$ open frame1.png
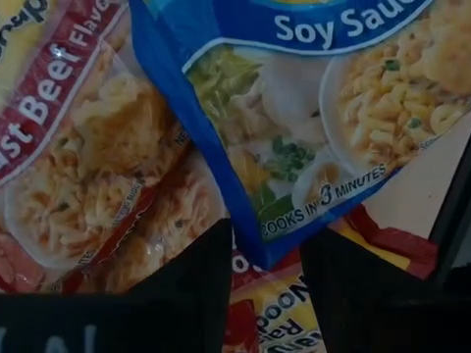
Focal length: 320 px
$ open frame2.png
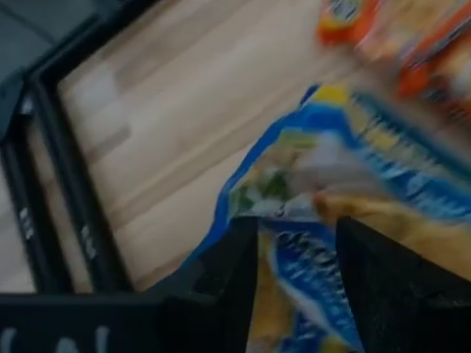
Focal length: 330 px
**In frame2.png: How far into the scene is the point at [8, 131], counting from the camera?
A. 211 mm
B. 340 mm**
B

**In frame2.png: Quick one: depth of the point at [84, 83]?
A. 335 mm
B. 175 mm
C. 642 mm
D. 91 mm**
A

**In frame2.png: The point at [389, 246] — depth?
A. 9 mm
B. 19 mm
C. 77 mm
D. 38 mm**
C

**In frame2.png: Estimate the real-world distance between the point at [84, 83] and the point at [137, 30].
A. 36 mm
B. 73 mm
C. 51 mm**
B

